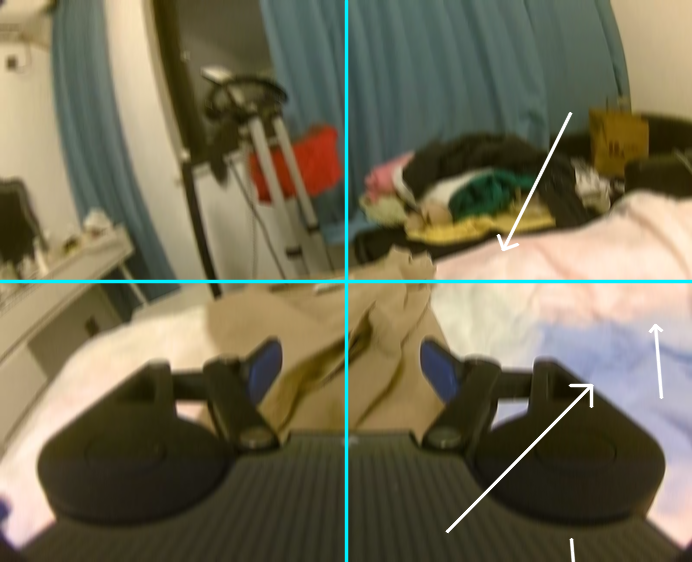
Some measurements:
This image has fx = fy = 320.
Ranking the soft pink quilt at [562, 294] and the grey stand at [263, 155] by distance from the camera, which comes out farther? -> the grey stand
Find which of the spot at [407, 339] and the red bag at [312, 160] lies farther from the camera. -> the red bag at [312, 160]
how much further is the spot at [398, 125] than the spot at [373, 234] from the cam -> 17.3 centimetres
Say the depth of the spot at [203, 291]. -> 119.9 centimetres
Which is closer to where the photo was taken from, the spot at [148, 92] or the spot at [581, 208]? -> the spot at [581, 208]
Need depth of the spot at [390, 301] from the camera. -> 32.2 centimetres
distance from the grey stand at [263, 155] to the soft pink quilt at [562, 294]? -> 77.0 centimetres
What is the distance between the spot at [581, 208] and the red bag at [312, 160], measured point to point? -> 86.4 centimetres
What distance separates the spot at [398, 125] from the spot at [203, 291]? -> 105.7 centimetres
